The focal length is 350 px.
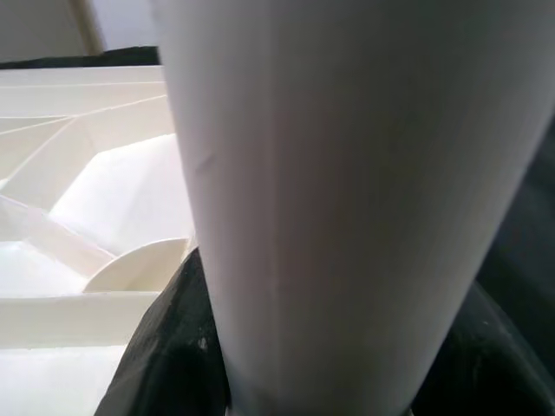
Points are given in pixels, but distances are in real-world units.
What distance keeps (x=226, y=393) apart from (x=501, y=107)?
63 millimetres

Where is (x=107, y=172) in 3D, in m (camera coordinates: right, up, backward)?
(-0.112, 0.021, -0.231)

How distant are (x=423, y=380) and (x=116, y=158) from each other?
0.235 meters

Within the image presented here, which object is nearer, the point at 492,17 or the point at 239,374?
the point at 492,17

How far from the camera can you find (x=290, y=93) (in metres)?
0.043

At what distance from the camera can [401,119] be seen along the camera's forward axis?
42 millimetres

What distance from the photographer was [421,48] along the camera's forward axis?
0.128 ft

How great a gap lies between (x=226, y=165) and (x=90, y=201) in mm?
186

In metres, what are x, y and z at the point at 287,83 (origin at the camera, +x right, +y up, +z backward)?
(0.001, 0.015, -0.043)

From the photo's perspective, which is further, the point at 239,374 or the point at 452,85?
the point at 239,374

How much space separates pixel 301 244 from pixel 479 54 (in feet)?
0.108

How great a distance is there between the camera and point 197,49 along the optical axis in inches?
1.79

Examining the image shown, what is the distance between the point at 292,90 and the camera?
4.3cm

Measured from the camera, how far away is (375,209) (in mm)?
48

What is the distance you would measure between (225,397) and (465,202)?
0.053m

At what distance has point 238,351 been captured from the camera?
0.196ft

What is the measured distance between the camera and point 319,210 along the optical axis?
0.163 ft

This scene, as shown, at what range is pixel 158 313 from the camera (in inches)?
2.42

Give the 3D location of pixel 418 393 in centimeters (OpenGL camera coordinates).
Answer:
(2.5, -3.3, -6.1)
